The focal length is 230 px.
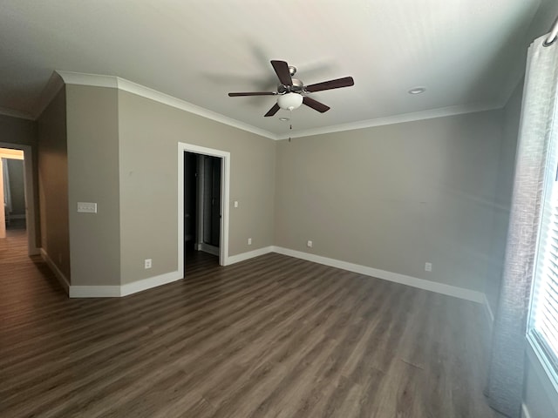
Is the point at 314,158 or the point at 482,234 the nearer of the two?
the point at 482,234

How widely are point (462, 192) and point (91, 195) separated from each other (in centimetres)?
501

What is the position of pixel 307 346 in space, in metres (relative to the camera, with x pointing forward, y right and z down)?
(2.19, 0.27, 1.31)

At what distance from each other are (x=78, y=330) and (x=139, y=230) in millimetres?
1275

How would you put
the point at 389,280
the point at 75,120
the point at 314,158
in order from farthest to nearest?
the point at 314,158, the point at 389,280, the point at 75,120

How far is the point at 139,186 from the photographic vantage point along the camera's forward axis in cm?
313

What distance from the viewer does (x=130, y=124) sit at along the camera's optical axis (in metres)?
2.96

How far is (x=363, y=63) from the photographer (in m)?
2.27

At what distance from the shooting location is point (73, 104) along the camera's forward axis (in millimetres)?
2783

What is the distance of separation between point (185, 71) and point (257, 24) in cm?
115

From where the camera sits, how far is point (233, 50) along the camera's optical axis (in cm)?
212

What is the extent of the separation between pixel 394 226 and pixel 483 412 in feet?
8.52

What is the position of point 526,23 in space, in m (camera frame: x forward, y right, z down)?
(1.66, 1.79, -1.35)

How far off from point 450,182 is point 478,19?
2265mm

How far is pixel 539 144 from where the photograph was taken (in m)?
1.43

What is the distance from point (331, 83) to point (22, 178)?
12.3 metres

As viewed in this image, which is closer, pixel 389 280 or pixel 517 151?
pixel 517 151

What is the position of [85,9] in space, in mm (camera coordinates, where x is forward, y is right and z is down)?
(1694, -1435, -1480)

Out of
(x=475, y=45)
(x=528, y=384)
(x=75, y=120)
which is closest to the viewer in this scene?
(x=528, y=384)

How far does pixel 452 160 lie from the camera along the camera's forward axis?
335 cm

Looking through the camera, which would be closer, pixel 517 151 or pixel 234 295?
pixel 517 151

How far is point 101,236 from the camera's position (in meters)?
2.94

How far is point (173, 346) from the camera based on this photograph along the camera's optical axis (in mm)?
2125
